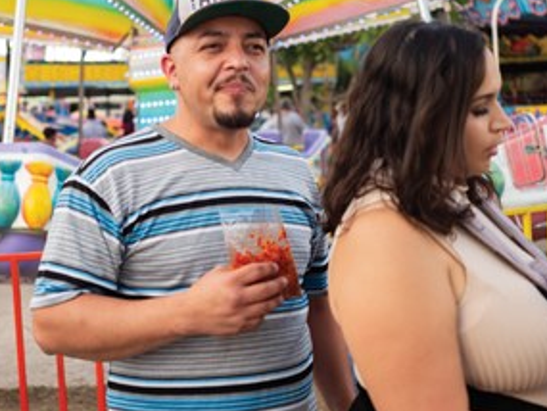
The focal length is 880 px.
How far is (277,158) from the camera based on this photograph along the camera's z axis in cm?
183

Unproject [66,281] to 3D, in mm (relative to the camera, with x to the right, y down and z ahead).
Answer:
(-363, 133, 1533)

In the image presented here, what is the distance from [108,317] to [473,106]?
699 mm

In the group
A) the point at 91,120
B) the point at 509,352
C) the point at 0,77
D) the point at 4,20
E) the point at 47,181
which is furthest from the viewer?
the point at 0,77

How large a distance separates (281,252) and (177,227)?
23 centimetres

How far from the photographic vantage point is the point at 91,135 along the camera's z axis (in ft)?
58.7

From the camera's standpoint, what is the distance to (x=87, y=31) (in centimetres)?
1149

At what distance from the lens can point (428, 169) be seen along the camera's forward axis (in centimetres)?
137

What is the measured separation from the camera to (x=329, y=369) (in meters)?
1.97

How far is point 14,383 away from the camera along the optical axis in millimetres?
5748

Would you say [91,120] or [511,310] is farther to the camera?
[91,120]

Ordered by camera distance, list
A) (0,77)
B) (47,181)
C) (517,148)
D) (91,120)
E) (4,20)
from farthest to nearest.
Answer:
(0,77) → (91,120) → (4,20) → (517,148) → (47,181)

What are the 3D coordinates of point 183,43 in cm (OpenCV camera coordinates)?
(-18, -32, 173)

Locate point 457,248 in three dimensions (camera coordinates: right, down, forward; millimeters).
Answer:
(282, 66, 1376)

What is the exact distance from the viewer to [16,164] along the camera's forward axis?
6.05 meters

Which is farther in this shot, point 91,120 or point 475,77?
point 91,120

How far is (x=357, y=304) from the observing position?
131cm

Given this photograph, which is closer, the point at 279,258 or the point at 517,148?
the point at 279,258

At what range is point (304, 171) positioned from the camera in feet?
6.25

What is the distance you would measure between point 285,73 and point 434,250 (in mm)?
36302

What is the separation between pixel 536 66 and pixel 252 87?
2644 cm

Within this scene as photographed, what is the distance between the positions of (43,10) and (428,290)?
10.3 m

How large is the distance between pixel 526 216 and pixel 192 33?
3.12m
